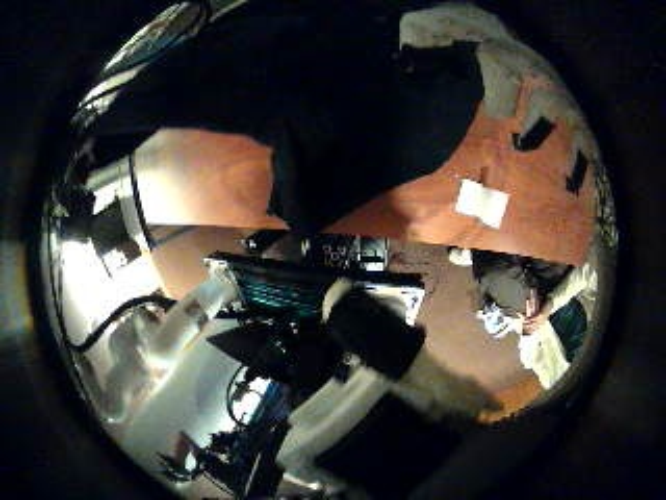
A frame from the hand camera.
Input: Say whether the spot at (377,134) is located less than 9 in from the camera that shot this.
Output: Yes
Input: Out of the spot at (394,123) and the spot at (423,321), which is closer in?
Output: The spot at (394,123)
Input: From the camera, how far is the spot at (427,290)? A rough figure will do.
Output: 40 in
